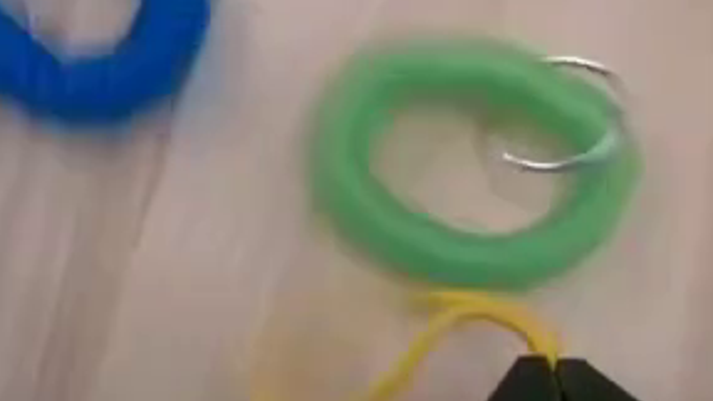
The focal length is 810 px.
From the camera, how far is the surface at (397, 45)?

Roughly 5.7 inches.

Work out how far the surface at (635, 189) is from the surface at (439, 102).

That's roughly 1.5 inches.

How far back from the lens is the surface at (439, 102)?

About 5.6 inches from the camera.

What depth does the camera see the surface at (486, 139) at?

That's 5.5 inches.

how far away is the surface at (486, 370) from the camera in this shot

Roughly 5.0 inches from the viewpoint.

What's the z-distance of the surface at (635, 189) from the camera?

About 5.5 inches.

How far is the surface at (273, 382) from me, looking through this camera?

I'd say 4.8 inches.

The surface at (669, 268) is how far from the camera?

Close to 5.4 inches.

